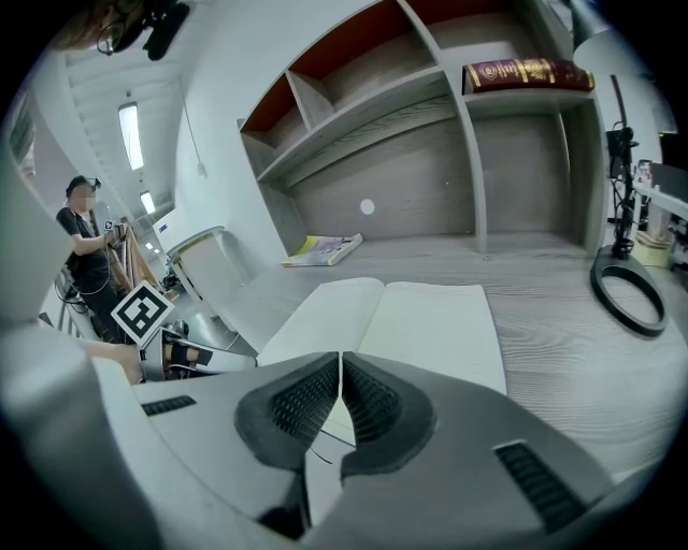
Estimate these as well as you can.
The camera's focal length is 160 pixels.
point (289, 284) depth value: 421 mm
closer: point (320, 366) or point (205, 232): point (320, 366)
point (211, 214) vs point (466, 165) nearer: point (466, 165)
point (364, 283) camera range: 305 mm
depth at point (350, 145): 387 mm
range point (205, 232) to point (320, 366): 1209 mm
